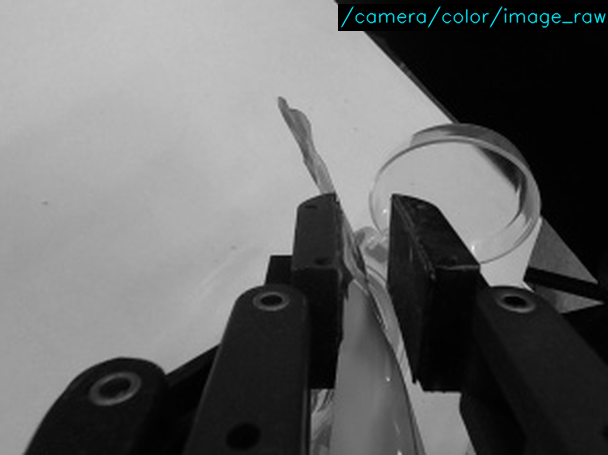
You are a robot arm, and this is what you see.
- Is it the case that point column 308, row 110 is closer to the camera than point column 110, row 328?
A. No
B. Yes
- A. No
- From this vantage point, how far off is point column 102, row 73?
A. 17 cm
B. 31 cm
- B. 31 cm
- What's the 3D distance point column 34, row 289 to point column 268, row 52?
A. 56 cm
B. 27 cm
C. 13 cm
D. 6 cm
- B. 27 cm
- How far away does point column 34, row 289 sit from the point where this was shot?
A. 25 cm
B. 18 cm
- A. 25 cm
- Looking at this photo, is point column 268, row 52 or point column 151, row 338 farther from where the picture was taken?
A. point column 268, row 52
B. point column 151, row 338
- A. point column 268, row 52
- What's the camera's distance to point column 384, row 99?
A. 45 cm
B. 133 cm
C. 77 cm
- A. 45 cm
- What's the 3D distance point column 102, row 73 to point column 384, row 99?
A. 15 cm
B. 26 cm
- B. 26 cm
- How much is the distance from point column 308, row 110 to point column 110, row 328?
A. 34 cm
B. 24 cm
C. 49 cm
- B. 24 cm
